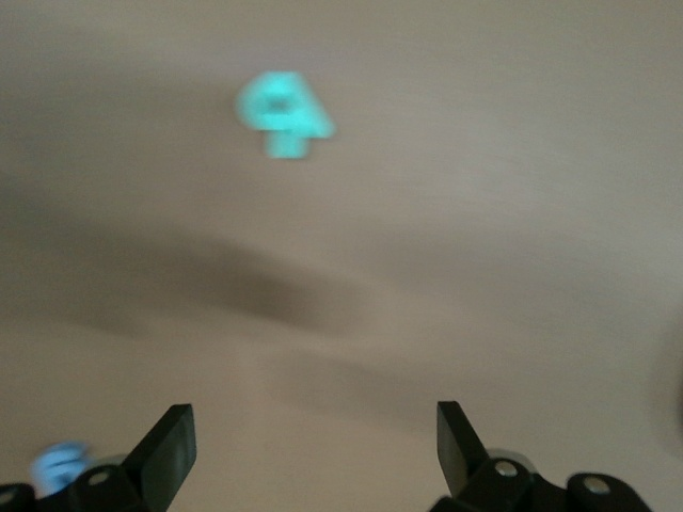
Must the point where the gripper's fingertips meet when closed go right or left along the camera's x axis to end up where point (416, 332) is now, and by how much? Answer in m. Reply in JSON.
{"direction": "right", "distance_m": 0.054}

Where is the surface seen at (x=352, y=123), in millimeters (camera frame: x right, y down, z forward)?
(4, -67, 204)

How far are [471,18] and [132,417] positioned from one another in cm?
28.0

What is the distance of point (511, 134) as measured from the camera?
0.21m

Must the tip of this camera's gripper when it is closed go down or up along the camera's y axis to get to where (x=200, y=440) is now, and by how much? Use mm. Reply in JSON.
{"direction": "down", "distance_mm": 50}

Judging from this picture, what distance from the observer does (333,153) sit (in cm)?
20.7

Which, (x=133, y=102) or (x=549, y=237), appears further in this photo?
(x=549, y=237)

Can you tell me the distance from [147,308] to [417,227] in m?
0.15

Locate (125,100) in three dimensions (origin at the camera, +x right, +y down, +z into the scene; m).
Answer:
(-0.101, -0.073, 0.190)

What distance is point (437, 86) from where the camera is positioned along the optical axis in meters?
0.20

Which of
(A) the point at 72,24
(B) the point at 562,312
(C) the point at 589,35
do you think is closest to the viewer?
(A) the point at 72,24

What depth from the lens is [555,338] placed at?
0.840 ft

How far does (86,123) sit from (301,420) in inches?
7.76

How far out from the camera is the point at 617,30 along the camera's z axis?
0.21 m

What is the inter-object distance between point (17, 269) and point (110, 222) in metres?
0.05

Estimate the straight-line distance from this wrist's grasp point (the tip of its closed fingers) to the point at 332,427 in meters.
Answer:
0.10

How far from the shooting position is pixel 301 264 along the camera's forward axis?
0.22m

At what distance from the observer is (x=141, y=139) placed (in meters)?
0.20

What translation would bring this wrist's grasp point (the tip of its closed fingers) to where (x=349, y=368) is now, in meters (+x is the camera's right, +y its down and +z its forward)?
(0.014, 0.006, 0.081)

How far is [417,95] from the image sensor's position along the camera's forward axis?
0.669 feet

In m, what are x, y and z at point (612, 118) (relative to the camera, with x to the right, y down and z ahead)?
(0.144, -0.075, 0.220)

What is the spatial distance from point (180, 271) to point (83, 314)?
0.185 feet

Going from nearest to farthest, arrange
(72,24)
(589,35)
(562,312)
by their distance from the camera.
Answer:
(72,24) → (589,35) → (562,312)

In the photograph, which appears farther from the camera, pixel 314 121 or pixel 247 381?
pixel 247 381

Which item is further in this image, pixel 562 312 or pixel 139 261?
pixel 562 312

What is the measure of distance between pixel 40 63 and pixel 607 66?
273 millimetres

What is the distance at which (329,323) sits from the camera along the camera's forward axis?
23.4cm
